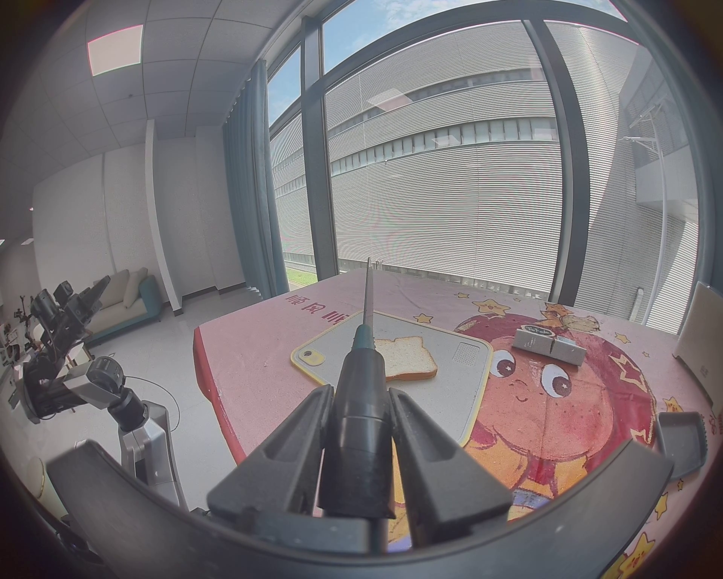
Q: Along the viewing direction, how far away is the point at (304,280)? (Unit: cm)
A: 195.6 cm
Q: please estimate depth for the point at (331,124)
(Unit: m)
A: 1.122 m
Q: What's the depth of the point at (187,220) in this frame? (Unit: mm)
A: 2236 mm
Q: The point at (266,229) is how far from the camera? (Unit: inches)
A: 66.6 in
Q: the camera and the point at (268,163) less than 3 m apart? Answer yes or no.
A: yes
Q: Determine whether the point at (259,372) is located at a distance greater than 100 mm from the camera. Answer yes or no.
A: yes
